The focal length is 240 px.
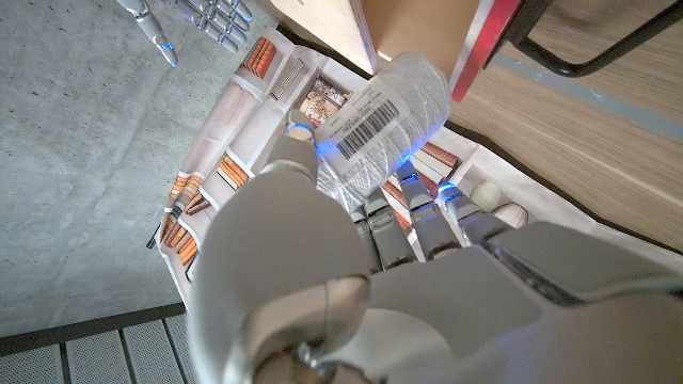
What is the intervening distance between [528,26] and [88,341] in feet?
5.728

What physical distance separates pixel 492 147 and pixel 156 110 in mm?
1040

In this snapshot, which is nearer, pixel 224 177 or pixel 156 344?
pixel 224 177

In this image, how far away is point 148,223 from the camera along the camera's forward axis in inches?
41.86

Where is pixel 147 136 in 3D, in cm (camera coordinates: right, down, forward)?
(-71.3, -22.8, 86.6)

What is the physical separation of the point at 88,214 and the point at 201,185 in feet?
1.554

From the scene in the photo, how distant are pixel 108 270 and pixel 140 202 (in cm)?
36.0

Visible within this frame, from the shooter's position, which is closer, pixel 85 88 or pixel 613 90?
pixel 613 90

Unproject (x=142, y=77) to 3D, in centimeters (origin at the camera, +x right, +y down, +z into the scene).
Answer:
(-64.4, -37.4, 76.2)

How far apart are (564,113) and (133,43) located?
1032 millimetres

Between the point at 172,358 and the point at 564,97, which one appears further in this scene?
the point at 172,358

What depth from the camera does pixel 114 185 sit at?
88.5 centimetres

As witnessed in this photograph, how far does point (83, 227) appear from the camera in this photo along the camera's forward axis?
35.44 inches

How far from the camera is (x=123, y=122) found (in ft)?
2.610

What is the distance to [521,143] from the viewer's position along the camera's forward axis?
0.368 meters

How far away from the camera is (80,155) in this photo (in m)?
0.770

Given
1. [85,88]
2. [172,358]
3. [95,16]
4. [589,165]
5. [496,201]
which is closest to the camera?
[589,165]

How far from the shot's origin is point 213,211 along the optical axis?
78.0 cm

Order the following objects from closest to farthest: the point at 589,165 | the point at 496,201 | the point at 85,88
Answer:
the point at 589,165 < the point at 496,201 < the point at 85,88

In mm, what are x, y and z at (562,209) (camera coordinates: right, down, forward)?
(358, 9, 384)

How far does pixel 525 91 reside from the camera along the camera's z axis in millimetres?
274

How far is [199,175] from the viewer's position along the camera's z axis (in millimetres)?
838

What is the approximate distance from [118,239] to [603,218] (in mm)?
1518
